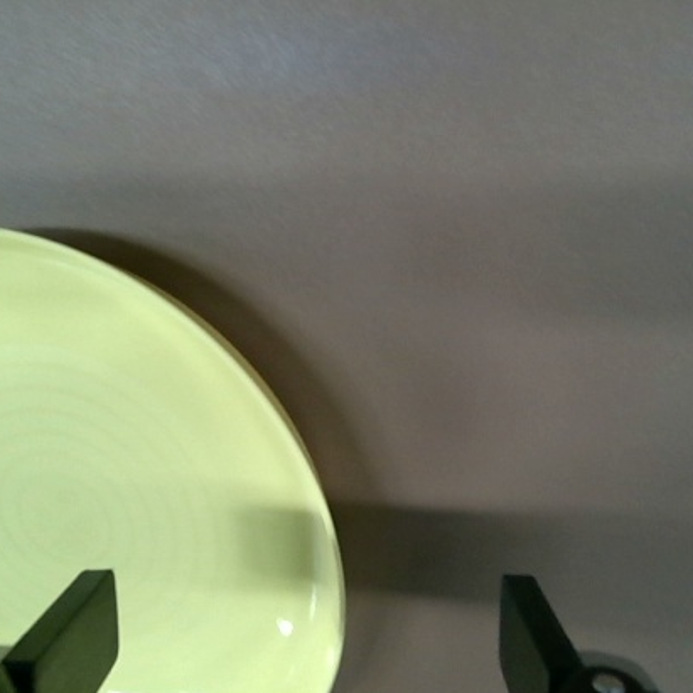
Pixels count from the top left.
To center on the yellow plate at 34,422, the arm must translate left.
The estimated depth of the yellow plate at 34,422 from the camera is one hundred eighty-four millimetres.
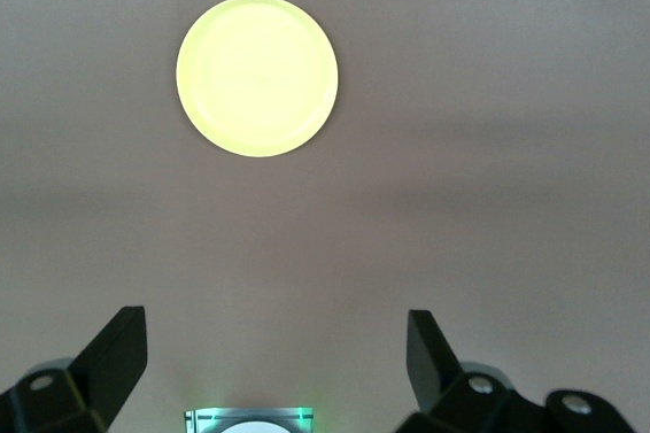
To center on the yellow plate at 257,71, the arm must translate left.
The estimated depth of the yellow plate at 257,71 from the camera is five hundred twenty-four millimetres.
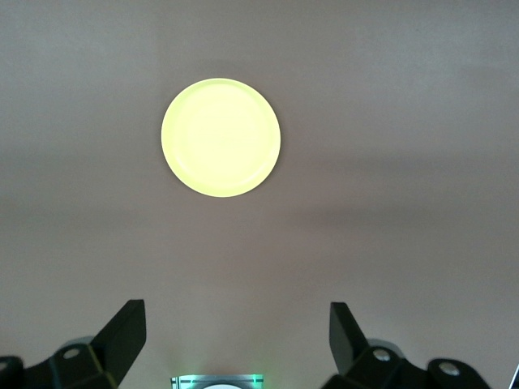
To center on the yellow plate at 220,127, the arm must translate left.
The estimated depth of the yellow plate at 220,127 from the camera is four hundred ninety-eight millimetres.
